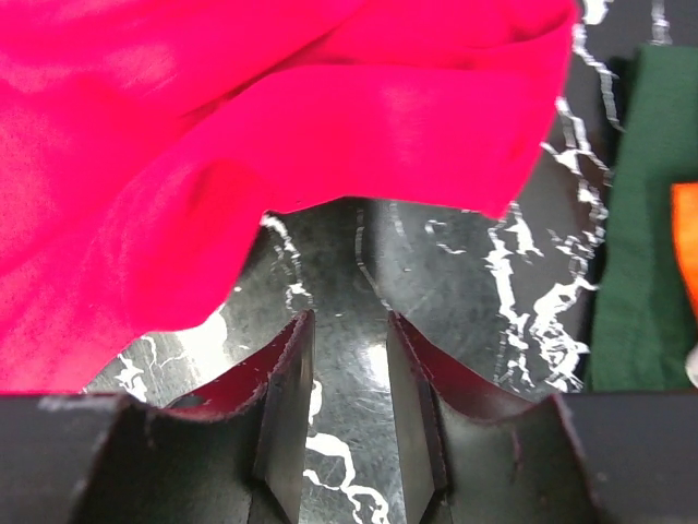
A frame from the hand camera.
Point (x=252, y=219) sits 17.0 centimetres from the camera.
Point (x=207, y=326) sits 20.5 centimetres from the camera.
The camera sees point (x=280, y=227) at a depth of 19.9 centimetres.
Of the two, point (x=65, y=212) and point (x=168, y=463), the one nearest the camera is point (x=168, y=463).
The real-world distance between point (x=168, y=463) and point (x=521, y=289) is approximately 20.3 centimetres.
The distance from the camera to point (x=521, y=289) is 21.6 centimetres.
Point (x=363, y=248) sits 20.5 centimetres from the camera.
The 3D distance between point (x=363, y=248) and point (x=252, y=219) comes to 5.7 centimetres.
